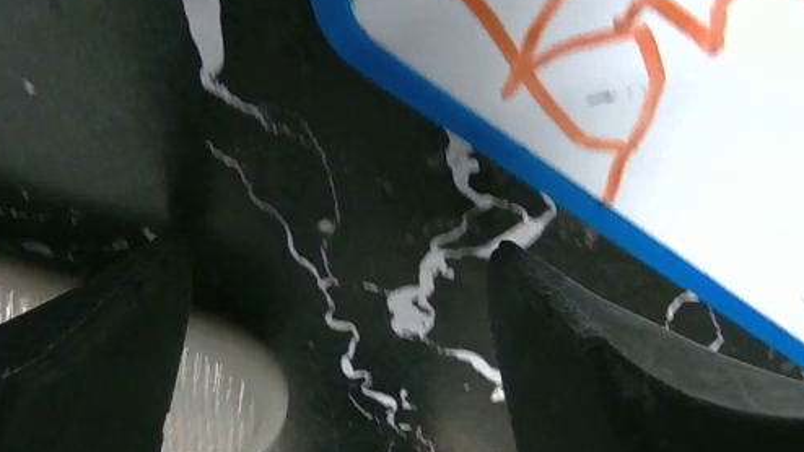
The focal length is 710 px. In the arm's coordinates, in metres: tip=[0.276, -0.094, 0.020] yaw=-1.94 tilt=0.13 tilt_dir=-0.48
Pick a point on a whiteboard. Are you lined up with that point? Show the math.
Whiteboard: pixel (777, 12)
Spot straight below the gripper: (335, 236)
Error right in the image ≈ 0.071 m
Error up in the image ≈ 0.057 m
Image right, in the arm's axes = (cos(yaw), sin(yaw)) = (cos(-1.94), sin(-1.94)) = (-0.361, -0.933)
Image up, in the arm's axes = (-sin(yaw), cos(yaw)) = (0.933, -0.361)
Move = error right · image right + error up · image up = 0.071 · (-0.361, -0.933) + 0.057 · (0.933, -0.361) = (0.028, -0.087) m
Target = tip + move = (0.276, -0.094) + (0.028, -0.087) = (0.304, -0.181) m
Length of the move = √(0.028² + (-0.087)²) = 0.091 m
Lined up (within 0.02 m)? 0.091 ≥ 0.02, so no
